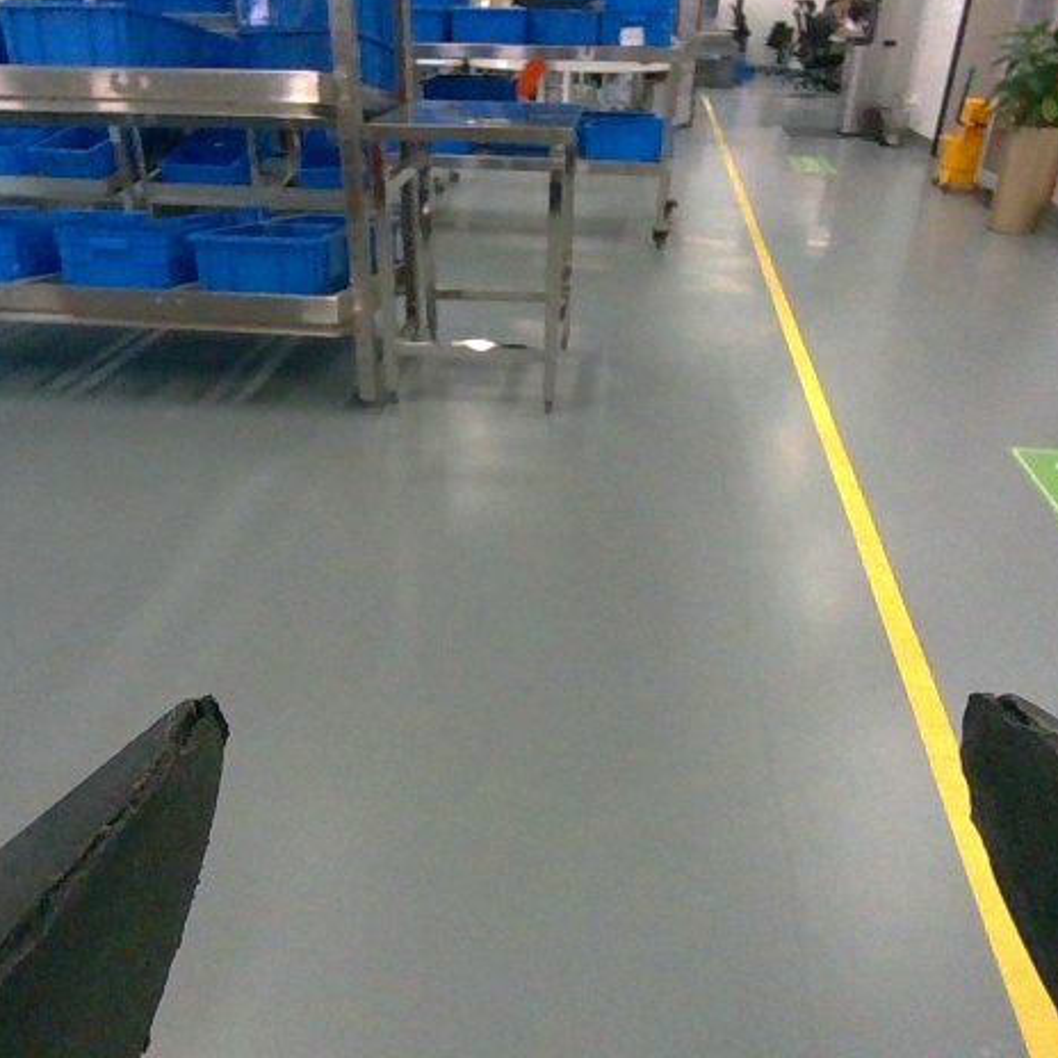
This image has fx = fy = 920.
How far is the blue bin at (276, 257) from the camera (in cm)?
243.5
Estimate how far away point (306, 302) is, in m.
2.43
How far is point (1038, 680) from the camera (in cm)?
164.9
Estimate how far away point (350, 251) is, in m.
2.60
